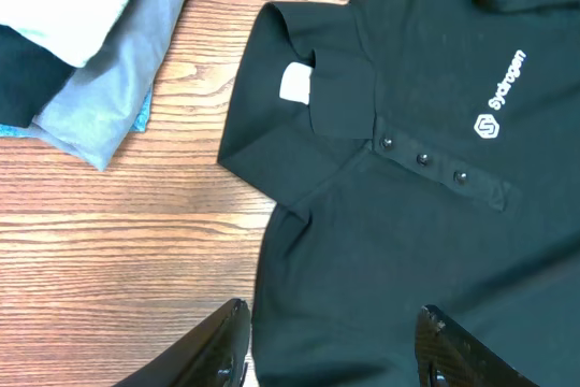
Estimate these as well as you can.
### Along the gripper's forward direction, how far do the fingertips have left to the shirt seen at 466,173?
Approximately 19.9 cm.

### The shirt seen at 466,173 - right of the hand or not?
Yes.

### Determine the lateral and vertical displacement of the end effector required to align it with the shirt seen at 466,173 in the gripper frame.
11.0 cm to the right, 4.0 cm down.

